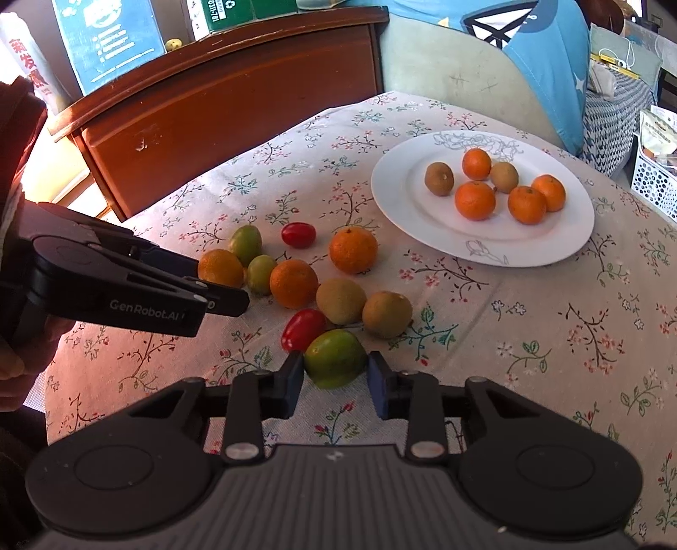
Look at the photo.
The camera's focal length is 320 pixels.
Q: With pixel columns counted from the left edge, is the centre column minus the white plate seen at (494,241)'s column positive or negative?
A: Negative
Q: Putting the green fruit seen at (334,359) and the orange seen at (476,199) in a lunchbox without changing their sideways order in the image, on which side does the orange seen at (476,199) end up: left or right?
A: Right
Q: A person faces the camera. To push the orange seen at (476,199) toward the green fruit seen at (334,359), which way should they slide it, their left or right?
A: Right
